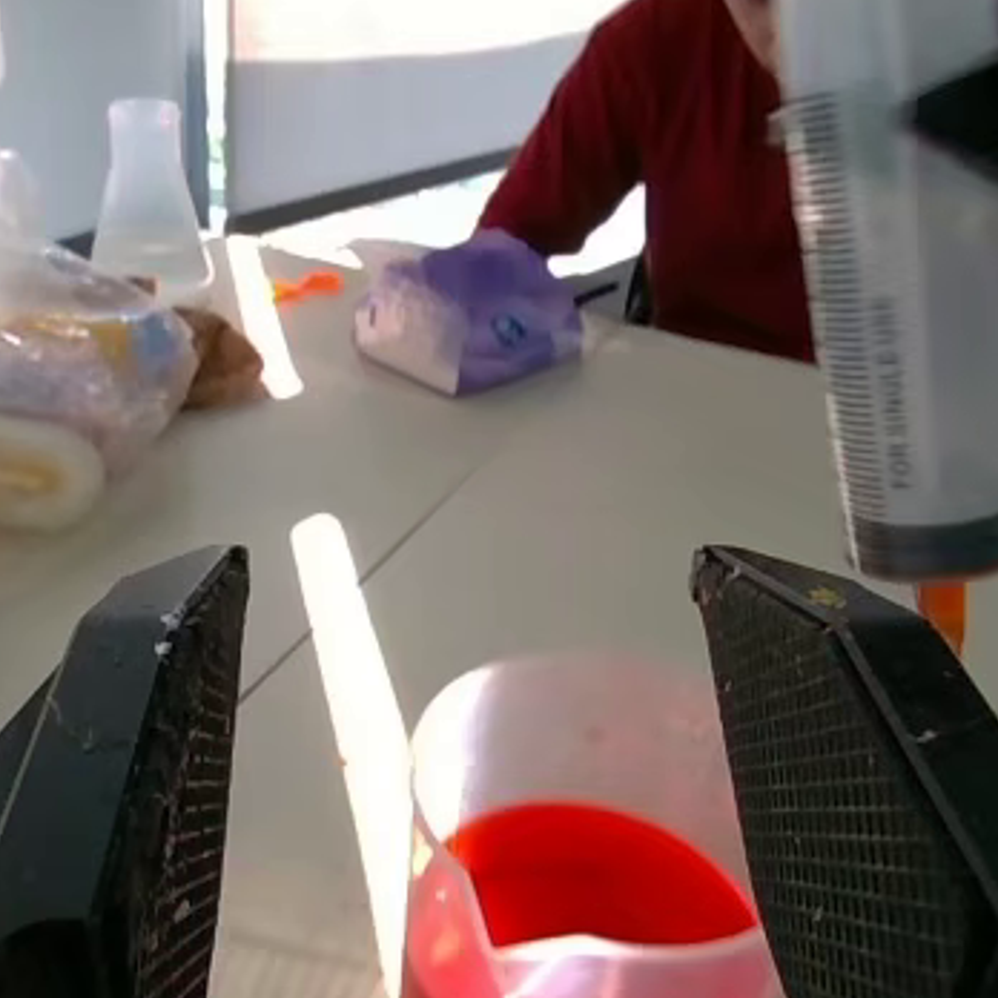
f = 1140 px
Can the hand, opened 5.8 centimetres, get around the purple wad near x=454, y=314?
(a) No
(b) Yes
a
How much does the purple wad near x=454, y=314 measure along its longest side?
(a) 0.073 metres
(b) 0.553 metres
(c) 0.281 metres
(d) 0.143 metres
d
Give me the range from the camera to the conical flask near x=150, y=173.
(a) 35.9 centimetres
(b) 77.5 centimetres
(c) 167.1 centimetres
b
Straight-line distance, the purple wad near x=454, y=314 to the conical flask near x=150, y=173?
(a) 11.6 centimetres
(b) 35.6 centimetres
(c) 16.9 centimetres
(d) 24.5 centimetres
d
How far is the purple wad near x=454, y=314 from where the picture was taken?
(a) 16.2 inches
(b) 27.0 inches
b
